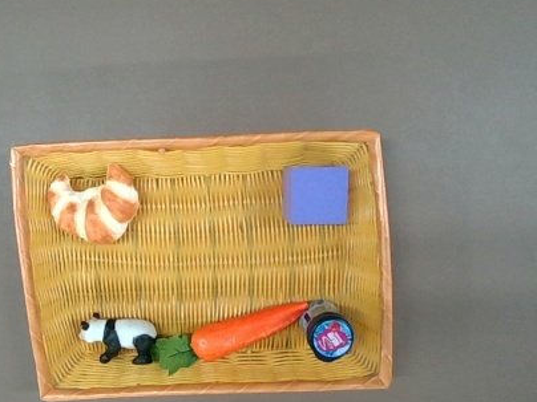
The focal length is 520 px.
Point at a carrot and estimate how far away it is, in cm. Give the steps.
Pixel: (219, 338)
Opposite edges: (192, 348), (301, 312)
Size in pixels = √((301 − 192)² + (348 − 312)²) = 115 px
Real size ≈ 13.3 cm
Depth = focal length × real size ÷ size in pixels = 520 × 13.3 ÷ 115 = 60.1 cm
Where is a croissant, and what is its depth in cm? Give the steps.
Pixel: (99, 212)
Opposite edges: (53, 217), (137, 196)
Size in pixels = √((137 − 53)² + (217 − 196)²) = 87 px
Real size ≈ 9.6 cm
Depth = focal length × real size ÷ size in pixels = 520 × 9.6 ÷ 87 = 57.4 cm
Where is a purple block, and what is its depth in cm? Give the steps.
Pixel: (314, 189)
Opposite edges: (283, 195), (347, 195)
Size in pixels = 347 − 283 = 64 px
Real size ≈ 6.7 cm
Depth = focal length × real size ÷ size in pixels = 520 × 6.7 ÷ 64 = 54.4 cm
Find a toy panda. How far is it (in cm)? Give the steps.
Pixel: (118, 332)
Opposite edges: (79, 335), (153, 345)
Size in pixels = √((153 − 79)² + (345 − 335)²) = 75 px
Real size ≈ 8.7 cm
Depth = focal length × real size ÷ size in pixels = 520 × 8.7 ÷ 75 = 60.3 cm
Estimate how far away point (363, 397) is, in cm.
63.5
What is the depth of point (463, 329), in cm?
62.5
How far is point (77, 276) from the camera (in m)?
0.615
